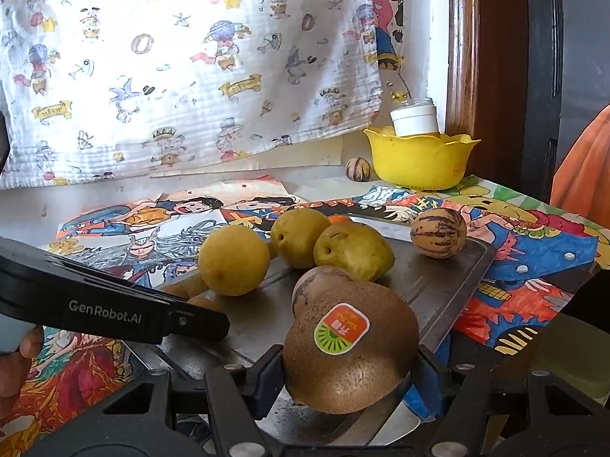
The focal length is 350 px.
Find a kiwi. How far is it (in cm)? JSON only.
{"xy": [352, 353], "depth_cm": 11.4}
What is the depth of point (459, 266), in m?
0.308
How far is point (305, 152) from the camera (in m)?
0.619
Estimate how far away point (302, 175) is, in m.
0.636
